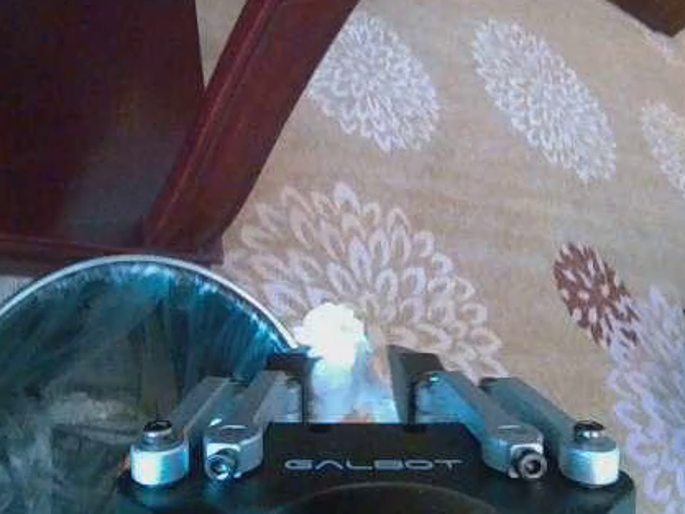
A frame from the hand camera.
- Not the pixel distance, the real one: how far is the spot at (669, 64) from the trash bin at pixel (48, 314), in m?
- 2.046 m.
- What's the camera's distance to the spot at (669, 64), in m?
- 1.947 m.
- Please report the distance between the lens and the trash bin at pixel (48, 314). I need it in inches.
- 15.4 in.
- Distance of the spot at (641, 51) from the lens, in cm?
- 186.2 cm.
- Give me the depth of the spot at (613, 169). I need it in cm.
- 139.5 cm.
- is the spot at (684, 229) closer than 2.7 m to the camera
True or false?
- True.
